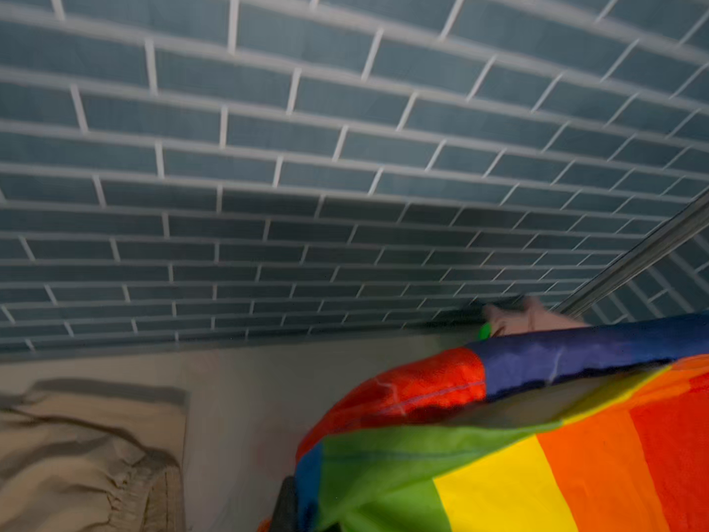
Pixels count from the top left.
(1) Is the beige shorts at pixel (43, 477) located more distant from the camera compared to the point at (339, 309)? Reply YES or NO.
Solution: NO
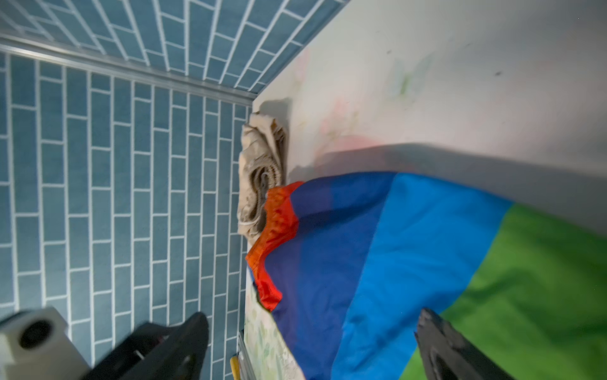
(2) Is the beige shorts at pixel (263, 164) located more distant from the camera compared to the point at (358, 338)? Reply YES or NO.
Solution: YES
